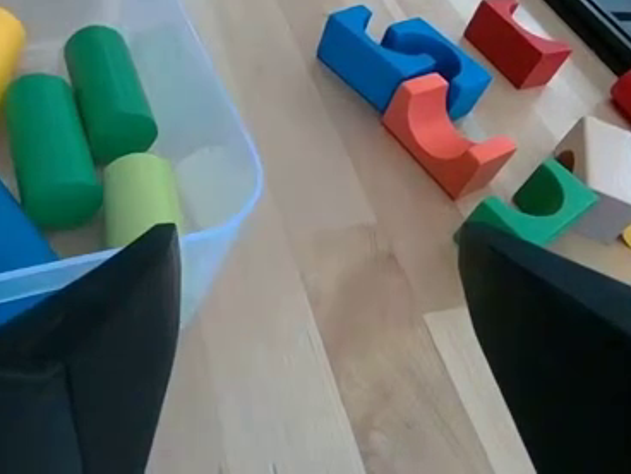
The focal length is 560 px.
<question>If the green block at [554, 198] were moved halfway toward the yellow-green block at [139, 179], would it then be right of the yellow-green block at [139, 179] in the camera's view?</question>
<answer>yes</answer>
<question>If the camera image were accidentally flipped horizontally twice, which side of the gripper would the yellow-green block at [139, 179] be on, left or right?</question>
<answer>left</answer>
